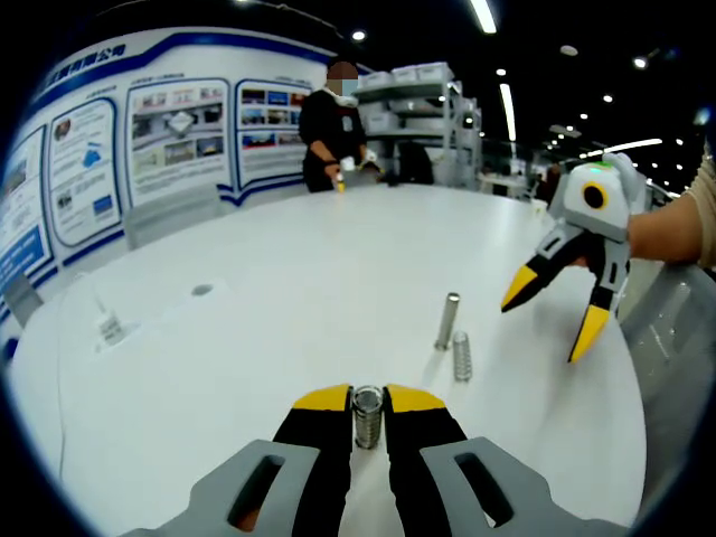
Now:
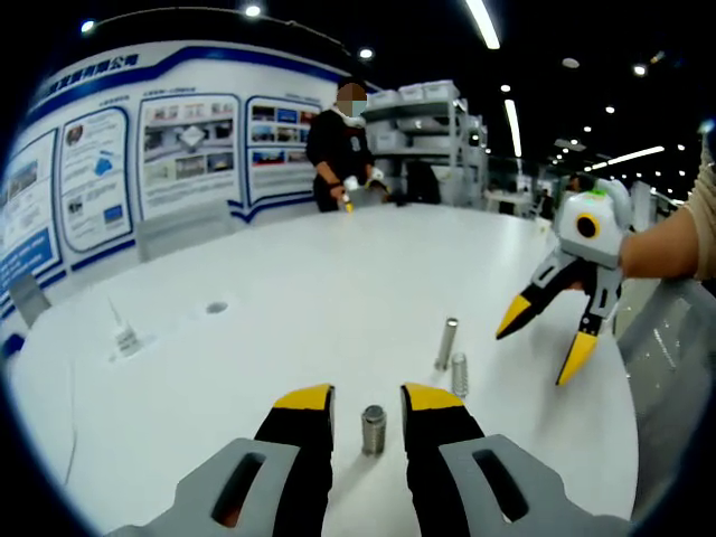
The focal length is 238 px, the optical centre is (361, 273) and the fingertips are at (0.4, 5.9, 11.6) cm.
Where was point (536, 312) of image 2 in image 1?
[542, 286]
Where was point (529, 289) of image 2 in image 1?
[535, 259]
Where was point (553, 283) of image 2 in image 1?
[558, 256]
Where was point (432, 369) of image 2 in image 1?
[432, 350]
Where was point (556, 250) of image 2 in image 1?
[561, 222]
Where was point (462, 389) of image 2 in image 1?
[465, 371]
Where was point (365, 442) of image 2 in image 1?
[358, 435]
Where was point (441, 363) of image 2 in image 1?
[441, 342]
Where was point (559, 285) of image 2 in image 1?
[564, 260]
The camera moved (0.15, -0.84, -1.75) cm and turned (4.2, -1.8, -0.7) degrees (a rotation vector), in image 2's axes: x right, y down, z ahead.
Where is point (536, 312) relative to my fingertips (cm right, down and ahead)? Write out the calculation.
Same point in image 1: (542, 286)
Lens distortion: too large to triangulate
Estimated depth ≈ 18.8 cm
Right of the camera ≈ 17.3 cm
Down from the camera ≈ 3.9 cm
From the fingertips = (right, down, depth) - fingertips = (17.3, 3.9, 18.8) - (0.4, 5.9, 11.6) = (16.9, -2.0, 7.2) cm
Between the fingers? no
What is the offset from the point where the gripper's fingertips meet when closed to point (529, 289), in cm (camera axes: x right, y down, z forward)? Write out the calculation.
Same point in image 1: (535, 259)
Lens distortion: noticeable, but triangulation still works here
Without the rotation = (535, 259) rotated by (-4.2, 1.8, 0.7) degrees = (547, 279)
Disparity in x = 547 - 529 = 18 px
Pixels from centre = 547 - 361 = 186 px
Depth = (focal length * move right - pixels from centre * move ahead) / disparity = (238 * 0.15 - 186 * (-1.75)) / 18 = (35.7 - (-325.5)) / 18 = 361.2 / 18 = 20.1 cm
Right of the camera ≈ 17.3 cm
Down from the camera ≈ 1.6 cm
From the fingertips = (right, down, depth) - fingertips = (17.3, 1.6, 20.1) - (0.4, 5.9, 11.6) = (16.9, -4.3, 8.5) cm
Between the fingers? no
